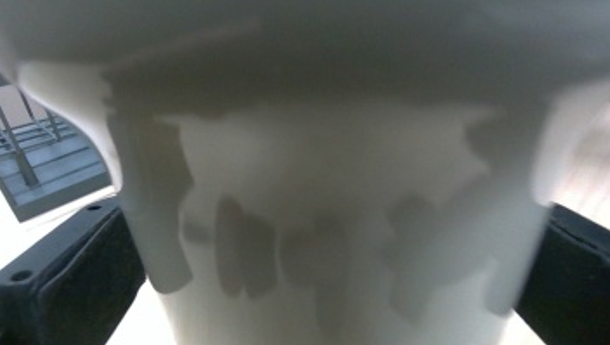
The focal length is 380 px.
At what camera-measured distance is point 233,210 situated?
0.055m

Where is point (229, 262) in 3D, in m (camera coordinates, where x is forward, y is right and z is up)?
(0.059, -0.012, -0.014)

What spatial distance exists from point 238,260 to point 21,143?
0.335m

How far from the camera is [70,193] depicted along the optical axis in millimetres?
278

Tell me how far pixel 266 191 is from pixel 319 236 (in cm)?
1.0

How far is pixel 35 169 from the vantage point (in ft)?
0.929

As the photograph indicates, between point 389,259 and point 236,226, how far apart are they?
24mm

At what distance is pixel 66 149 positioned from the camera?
1.003 feet

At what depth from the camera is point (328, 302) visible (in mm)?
60

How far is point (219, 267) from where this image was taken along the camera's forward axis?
2.37 inches

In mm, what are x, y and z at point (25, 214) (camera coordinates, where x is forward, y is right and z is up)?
(259, -202, -30)

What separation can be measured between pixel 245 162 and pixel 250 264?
0.017m

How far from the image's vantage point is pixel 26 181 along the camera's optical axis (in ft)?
0.886

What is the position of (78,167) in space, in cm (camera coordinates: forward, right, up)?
(29.2, -18.2, 0.4)

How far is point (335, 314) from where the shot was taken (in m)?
0.061

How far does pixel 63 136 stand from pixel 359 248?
344 millimetres

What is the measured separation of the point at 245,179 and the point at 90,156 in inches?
11.96

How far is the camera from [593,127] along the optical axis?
0.353 meters
